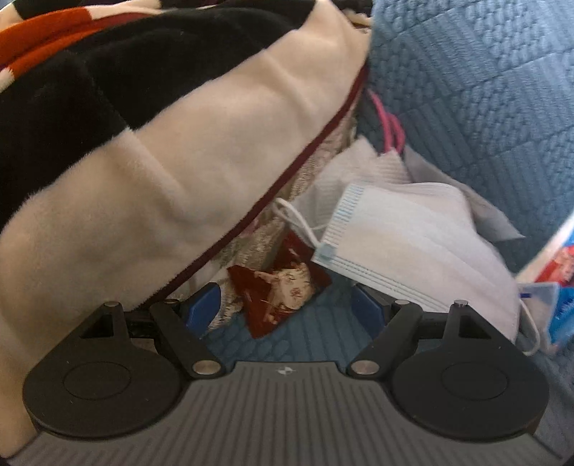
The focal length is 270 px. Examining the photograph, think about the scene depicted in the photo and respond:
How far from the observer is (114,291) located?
0.09m

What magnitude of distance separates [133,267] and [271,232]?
101 mm

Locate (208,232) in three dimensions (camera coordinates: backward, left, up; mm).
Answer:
(-122, 37, -3)

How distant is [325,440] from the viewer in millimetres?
38

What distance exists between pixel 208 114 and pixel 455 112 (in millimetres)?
190

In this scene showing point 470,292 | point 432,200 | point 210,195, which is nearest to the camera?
point 210,195

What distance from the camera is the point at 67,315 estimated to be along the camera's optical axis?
0.07 m

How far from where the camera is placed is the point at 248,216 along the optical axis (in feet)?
0.47

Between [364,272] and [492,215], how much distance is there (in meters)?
0.12

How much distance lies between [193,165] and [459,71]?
205mm

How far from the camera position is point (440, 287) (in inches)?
5.52

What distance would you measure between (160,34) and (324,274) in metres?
0.18

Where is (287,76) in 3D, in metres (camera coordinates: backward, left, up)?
(-0.138, 0.000, 0.087)

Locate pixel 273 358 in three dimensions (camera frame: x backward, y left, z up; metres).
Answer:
(-0.158, 0.009, -0.085)

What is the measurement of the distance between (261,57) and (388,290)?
0.497 feet

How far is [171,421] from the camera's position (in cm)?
4.0

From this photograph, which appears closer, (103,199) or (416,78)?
(103,199)

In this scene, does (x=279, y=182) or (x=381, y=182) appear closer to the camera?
(x=279, y=182)

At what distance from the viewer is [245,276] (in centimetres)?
17.3

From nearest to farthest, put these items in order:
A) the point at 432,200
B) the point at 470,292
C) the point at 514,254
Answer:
the point at 470,292
the point at 432,200
the point at 514,254

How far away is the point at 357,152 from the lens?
0.22m

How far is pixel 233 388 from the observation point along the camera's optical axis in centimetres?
5.2
